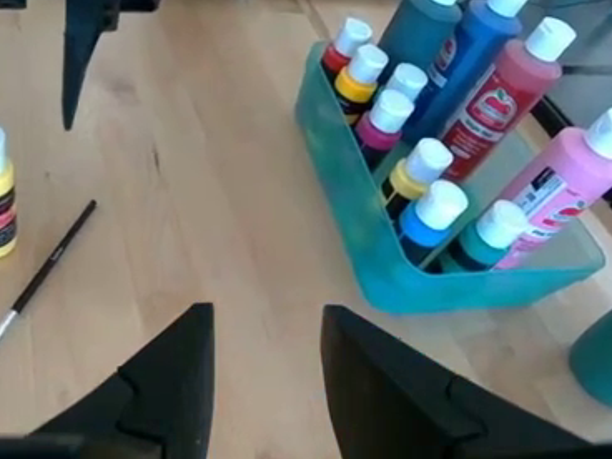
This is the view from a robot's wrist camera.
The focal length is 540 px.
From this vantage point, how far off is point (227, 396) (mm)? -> I'd say 337 millimetres.
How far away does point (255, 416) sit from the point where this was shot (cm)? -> It's about 33.6 centimetres away.
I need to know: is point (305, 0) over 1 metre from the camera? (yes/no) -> no
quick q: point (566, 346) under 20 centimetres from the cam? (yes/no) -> no
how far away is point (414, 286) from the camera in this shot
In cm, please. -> Somewhere near 39.2 centimetres.
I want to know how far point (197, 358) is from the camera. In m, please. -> Somewhere near 0.078 metres.
